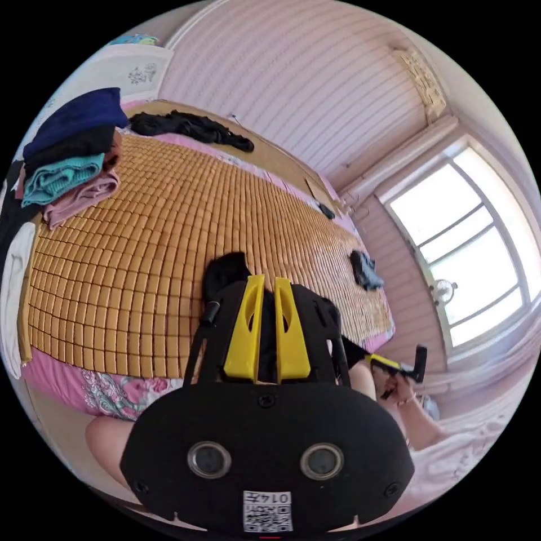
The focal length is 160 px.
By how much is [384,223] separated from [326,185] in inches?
35.30

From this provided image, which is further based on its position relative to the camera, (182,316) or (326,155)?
(326,155)

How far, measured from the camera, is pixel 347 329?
0.598m

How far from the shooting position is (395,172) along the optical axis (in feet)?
4.718

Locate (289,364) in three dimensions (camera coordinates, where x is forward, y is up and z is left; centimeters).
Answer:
(6.4, -3.9, -0.8)

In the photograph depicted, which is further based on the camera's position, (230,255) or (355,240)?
(355,240)

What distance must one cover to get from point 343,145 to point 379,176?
2.059 feet

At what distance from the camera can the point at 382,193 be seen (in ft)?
5.472

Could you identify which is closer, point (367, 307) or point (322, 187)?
point (367, 307)

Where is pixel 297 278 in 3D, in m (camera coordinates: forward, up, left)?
(0.547, -0.004, -0.088)

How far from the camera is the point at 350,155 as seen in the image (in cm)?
150.6

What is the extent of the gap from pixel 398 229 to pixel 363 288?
4.404 feet

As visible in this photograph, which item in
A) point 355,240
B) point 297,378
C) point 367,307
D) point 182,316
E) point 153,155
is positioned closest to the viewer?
point 297,378

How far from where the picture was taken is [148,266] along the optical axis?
27.6 centimetres

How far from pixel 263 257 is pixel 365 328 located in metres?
0.634

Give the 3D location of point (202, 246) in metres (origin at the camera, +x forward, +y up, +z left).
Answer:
(0.379, 0.078, 0.178)

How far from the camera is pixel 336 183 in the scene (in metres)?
1.896

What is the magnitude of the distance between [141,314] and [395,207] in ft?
8.687

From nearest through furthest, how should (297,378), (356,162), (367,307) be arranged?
(297,378) < (367,307) < (356,162)

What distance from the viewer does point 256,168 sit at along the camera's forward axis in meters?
0.788

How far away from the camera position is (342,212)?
1410 mm

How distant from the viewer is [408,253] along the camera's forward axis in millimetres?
1402

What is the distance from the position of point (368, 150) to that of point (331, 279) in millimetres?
2027
